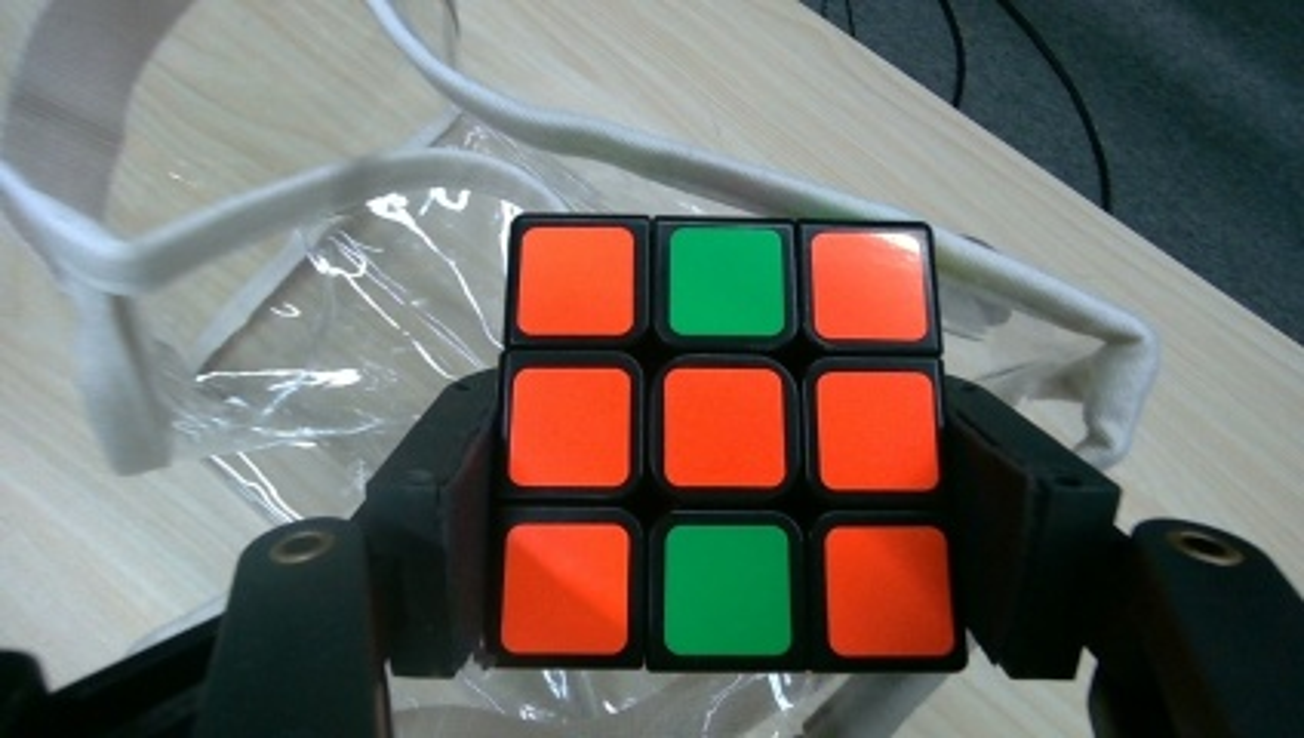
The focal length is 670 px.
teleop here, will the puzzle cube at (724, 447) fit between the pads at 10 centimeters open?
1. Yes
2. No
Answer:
1
